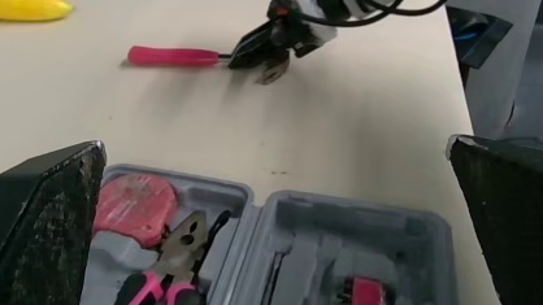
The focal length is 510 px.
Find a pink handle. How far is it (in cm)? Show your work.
Pixel: (185, 57)
Opposite edges: (127, 55), (218, 58)
Size in the image = sqrt((218 - 127)^2 + (58 - 55)^2) = 91 px
Physical size: about 10.1 cm
Distance from the camera = focal length * physical size / size in the image = 510 * 10.1 / 91 = 56.6 cm
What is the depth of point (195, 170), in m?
0.388
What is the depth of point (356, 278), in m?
0.283
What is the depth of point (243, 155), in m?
0.405
